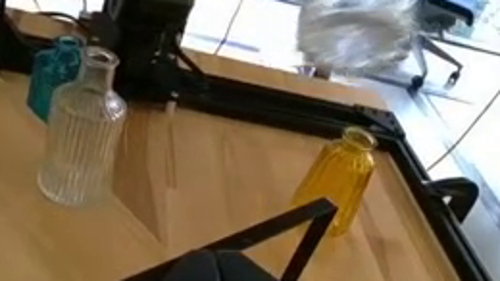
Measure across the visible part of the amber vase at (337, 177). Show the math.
Physical size ≈ 5.9 cm
Edge pixels: (313, 162), (364, 194)
Size in pixels = √((364 - 313)² + (194 - 162)²) = 60 px
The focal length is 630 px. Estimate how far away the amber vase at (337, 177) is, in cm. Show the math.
Depth = focal length · physical size / size in pixels = 630 · 5.9 / 60 = 62.0 cm
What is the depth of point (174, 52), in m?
0.796
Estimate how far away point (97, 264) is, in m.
0.478
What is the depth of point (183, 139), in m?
0.740
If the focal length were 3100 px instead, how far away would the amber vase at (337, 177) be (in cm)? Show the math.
Depth = focal length · physical size / size in pixels = 3100 · 5.9 / 60 = 304.8 cm
